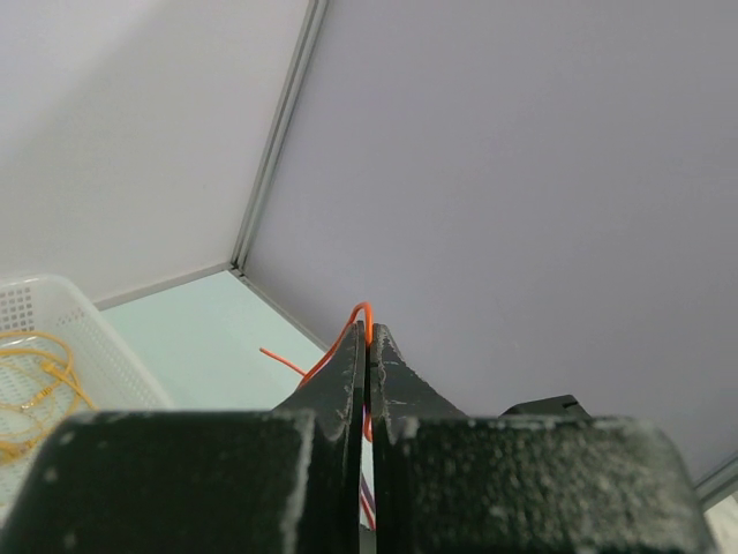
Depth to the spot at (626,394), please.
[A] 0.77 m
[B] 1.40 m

[A]

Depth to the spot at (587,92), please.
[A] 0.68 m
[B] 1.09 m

[A]

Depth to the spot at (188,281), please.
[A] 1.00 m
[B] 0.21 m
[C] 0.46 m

[A]

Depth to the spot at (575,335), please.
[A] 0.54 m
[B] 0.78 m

[B]

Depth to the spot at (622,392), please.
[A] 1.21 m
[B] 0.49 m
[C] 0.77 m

[C]

